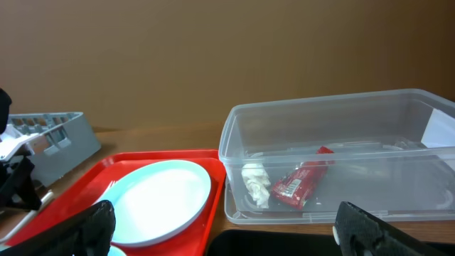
the red snack wrapper at (x=293, y=189) left or right of hand: Right
gripper advance needed to reach the red snack wrapper at (x=293, y=189): 0.157 metres
